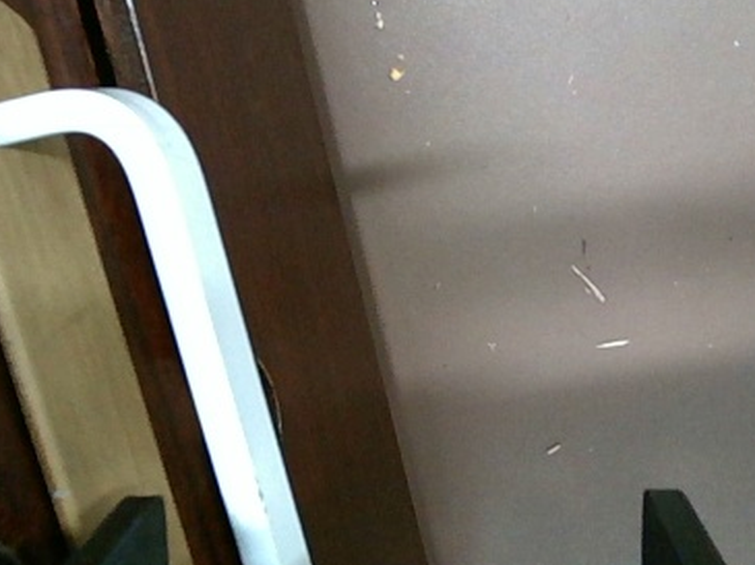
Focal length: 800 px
In gripper coordinates, the vertical delta from the gripper's pointing axis to the handle is 7.6 centimeters up.
Aligning the TCP with the handle requires a shift to the left.
From where the picture was taken, the handle is about 13.2 centimeters away.
